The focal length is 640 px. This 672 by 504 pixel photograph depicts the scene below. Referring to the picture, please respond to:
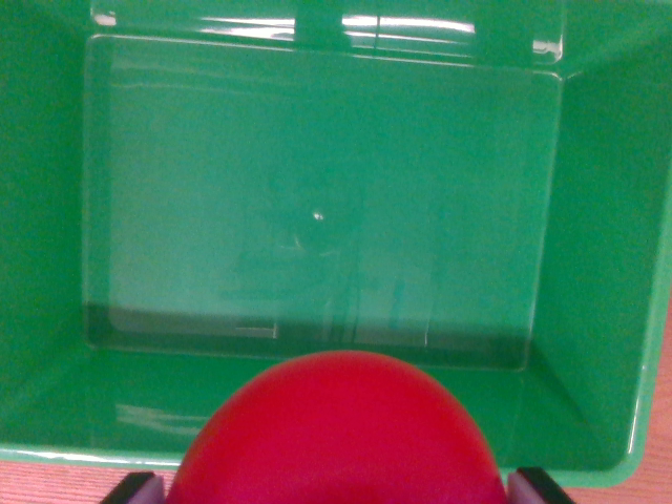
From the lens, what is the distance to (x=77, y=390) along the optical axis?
0.445m

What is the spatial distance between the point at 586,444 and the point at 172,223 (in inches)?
12.70

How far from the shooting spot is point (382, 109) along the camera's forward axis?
46.6 cm

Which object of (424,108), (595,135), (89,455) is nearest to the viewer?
(89,455)

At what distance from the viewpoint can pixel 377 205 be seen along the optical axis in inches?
18.80

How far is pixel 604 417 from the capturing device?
41.3 centimetres

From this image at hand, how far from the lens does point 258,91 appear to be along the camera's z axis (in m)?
0.461

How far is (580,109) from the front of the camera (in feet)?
1.475

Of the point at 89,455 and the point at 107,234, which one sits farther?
the point at 107,234

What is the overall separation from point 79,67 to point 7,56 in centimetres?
7.8

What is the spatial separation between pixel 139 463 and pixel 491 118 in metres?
0.334

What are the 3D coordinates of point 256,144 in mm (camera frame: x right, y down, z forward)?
(-61, -83, 467)

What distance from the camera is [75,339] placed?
1.569 ft

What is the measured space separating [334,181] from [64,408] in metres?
0.240

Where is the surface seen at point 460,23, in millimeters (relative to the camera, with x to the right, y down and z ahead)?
(85, -166, 457)

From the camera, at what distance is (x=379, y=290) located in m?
0.489

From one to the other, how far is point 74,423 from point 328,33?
0.312m

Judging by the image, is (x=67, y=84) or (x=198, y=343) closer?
(x=67, y=84)

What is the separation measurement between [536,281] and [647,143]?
0.474 feet

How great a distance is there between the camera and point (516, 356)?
50.3 cm

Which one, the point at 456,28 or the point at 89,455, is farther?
the point at 456,28

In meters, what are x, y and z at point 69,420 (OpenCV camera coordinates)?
(-0.173, 0.103, 0.414)

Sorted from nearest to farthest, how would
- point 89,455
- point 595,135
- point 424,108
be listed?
point 89,455, point 595,135, point 424,108
